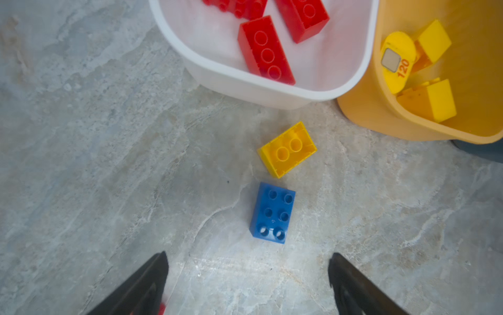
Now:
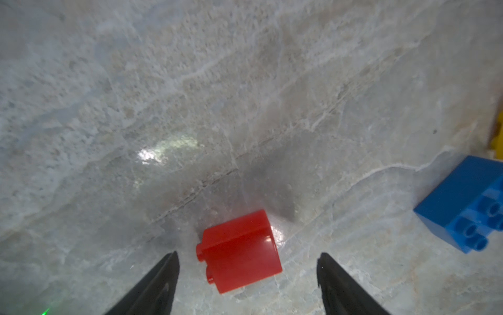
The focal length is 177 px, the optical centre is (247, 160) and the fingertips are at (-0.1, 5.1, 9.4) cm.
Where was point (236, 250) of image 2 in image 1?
out of view
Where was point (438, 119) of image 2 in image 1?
[225, 175]
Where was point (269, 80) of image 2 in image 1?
[109, 210]
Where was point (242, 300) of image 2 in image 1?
out of view
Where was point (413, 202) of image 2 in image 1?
[245, 225]
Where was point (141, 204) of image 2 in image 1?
out of view
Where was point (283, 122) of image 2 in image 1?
[129, 226]
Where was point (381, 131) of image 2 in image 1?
[193, 199]
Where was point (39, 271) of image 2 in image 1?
out of view
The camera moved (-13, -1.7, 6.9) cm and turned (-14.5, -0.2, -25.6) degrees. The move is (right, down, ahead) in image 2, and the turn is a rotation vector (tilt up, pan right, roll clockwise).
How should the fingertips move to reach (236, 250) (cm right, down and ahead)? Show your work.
Match in image 1: out of view, so can't triangulate
Depth by eye ≈ 9.4 cm
Right of the camera ≈ -0.6 cm
Down from the camera ≈ 4.4 cm
Offset = (right, down, depth) - fingertips = (-0.6, 4.4, 9.4) - (-0.1, 5.1, 9.4) = (-0.5, -0.7, 0.0) cm
Between the fingers? yes
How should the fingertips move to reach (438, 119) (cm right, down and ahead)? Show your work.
Match in image 1: (225, 175)
Lens distortion: small
Without the rotation = (225, 175) rotated by (14.5, 0.2, 25.6) degrees = (231, 120)
Disparity in x = 231 - 438 = -207 px
Pixels from centre = 231 - 247 = -16 px
Depth = (focal length × move right - pixels from centre × move ahead) / disparity = (177 × (-13) - (-16) × 6.9) / (-207) = (-2301 - (-110.4)) / (-207) = -2190.6 / (-207) = 10.6 cm
Right of the camera ≈ 11.5 cm
Down from the camera ≈ -2.3 cm
Offset = (right, down, depth) - fingertips = (11.5, -2.3, 10.6) - (-0.1, 5.1, 9.4) = (11.6, -7.4, 1.2) cm
Between the fingers? no
